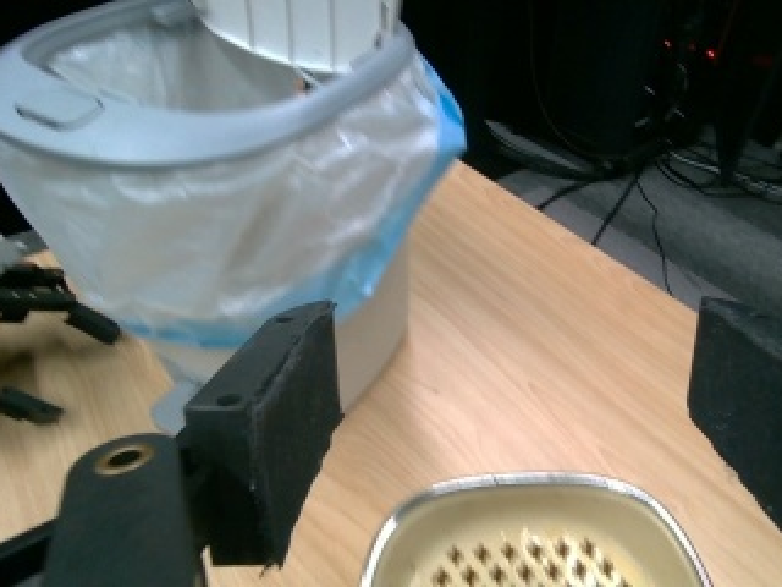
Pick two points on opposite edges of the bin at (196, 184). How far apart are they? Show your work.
Real size ≈ 23.0 cm
Edges: (73, 284), (440, 78)
Size in pixels = sqrt((440 - 73)^2 + (284 - 78)^2) = 421 px
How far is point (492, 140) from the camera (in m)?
1.885
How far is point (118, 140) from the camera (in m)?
0.213
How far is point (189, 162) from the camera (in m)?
0.211
